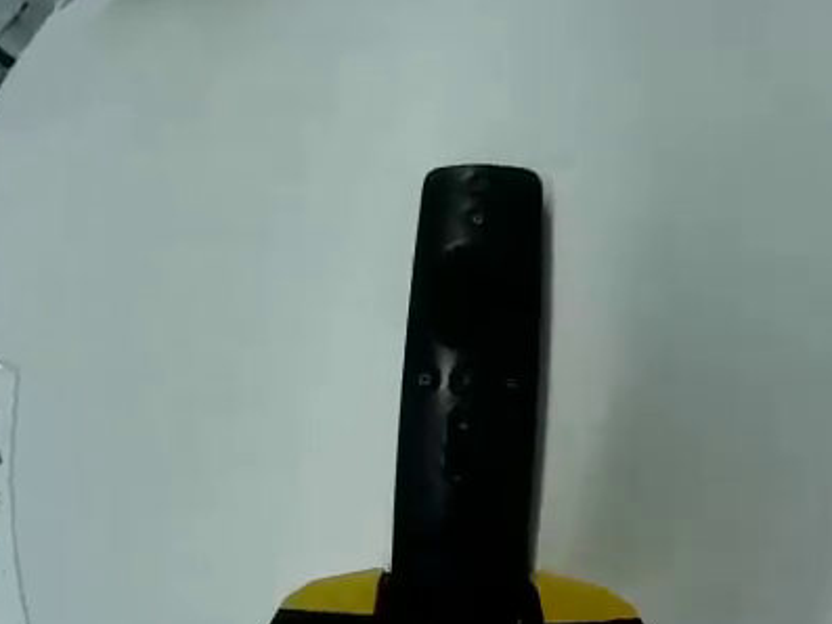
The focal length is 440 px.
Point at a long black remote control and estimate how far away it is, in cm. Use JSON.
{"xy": [462, 568], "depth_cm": 10.5}
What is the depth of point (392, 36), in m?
0.160
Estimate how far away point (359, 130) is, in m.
0.152
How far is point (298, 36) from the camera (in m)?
0.169
